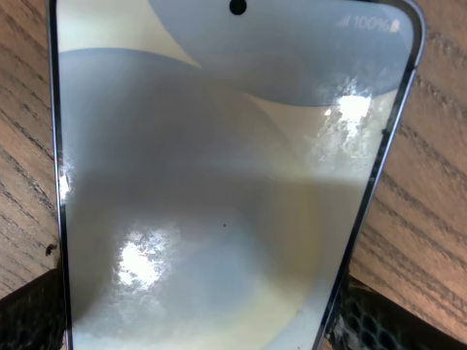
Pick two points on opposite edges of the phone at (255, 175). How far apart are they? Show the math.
Physical size ≈ 8.3 cm
Endpoints: (58, 175), (377, 175)
Size in pixels = 377 - 58 = 319 px
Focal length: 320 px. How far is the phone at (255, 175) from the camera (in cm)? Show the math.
Distance from the camera = focal length · physical size / size in pixels = 320 · 8.3 / 319 = 8.3 cm
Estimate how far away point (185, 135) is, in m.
0.077
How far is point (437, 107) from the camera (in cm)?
7.5
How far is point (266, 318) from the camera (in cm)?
9.6
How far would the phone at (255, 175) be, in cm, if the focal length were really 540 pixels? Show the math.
Distance from the camera = focal length · physical size / size in pixels = 540 · 8.3 / 319 = 14.1 cm
